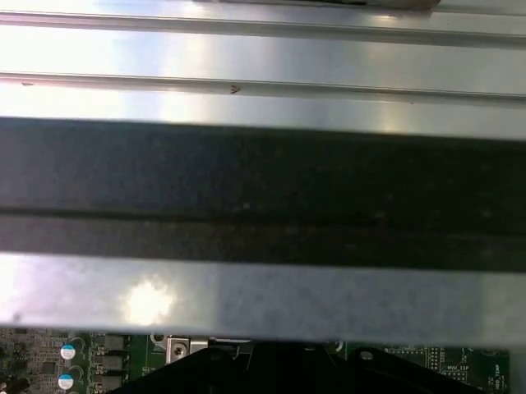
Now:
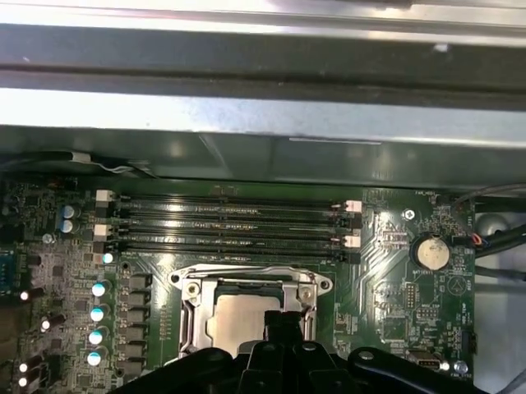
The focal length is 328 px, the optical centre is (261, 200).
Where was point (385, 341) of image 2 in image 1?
out of view
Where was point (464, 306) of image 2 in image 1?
[498, 368]
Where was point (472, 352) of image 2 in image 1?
out of view
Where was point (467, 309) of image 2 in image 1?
[500, 372]
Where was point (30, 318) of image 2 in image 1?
out of view
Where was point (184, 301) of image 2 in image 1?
[169, 364]
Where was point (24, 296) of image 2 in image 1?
out of view
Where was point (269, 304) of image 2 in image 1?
hidden
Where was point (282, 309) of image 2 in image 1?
hidden
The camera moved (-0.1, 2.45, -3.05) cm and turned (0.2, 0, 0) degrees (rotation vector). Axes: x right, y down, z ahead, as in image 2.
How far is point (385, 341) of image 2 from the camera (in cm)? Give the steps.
In image 1: out of view, so can't triangulate
Depth by eye: about 20.3 cm
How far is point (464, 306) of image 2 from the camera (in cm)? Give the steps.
In image 1: (498, 368)
Lens distortion: small
Corrected for the turn = (498, 368) rotated by (-0.2, 0, 0) degrees = (498, 369)
Shift in y = 369 - 306 = 63 px
Pixels from centre = 369 - 200 = 169 px
Depth = (focal length * move down - pixels from centre * move ahead) / shift = (328 * 2.45 - 169 * (-3.05)) / 63 = (803.6 - (-515.45)) / 63 = 1319.05 / 63 = 20.9 cm
